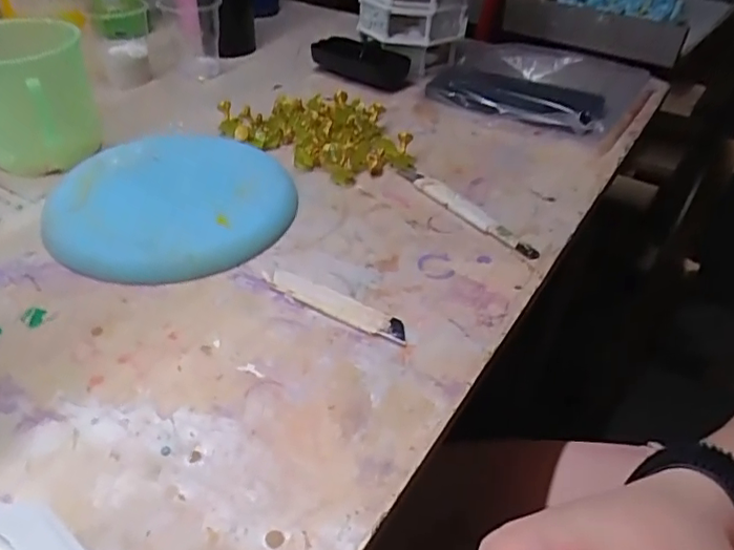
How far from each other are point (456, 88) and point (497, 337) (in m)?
0.36

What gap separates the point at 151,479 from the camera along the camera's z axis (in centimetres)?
27.3

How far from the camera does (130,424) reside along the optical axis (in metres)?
0.29

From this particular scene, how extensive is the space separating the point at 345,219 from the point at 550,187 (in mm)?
179

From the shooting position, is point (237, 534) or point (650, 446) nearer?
point (237, 534)

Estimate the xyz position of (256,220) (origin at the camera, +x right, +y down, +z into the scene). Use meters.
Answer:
(-0.080, -0.039, 0.423)

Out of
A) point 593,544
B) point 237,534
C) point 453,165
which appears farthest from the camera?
point 453,165

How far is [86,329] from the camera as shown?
0.34 m

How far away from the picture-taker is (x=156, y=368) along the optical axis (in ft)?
1.06

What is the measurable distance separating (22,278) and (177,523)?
0.22 meters

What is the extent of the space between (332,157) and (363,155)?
3.2 centimetres

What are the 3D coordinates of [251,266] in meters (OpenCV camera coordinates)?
(-0.079, -0.006, 0.402)

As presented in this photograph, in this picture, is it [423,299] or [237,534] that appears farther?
[423,299]

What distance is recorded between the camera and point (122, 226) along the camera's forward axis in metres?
0.40

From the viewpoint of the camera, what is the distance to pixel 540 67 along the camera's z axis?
680 mm

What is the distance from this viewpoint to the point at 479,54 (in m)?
0.70

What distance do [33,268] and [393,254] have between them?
0.25 m

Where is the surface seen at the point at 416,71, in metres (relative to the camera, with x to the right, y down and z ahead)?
(0.056, -0.234, 0.686)

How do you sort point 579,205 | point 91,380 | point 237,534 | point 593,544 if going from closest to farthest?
point 593,544
point 237,534
point 91,380
point 579,205

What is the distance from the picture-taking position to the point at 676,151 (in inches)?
37.37

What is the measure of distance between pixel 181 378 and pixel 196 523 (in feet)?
0.28

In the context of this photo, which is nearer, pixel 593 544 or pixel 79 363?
pixel 593 544

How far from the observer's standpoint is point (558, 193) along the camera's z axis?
493 millimetres
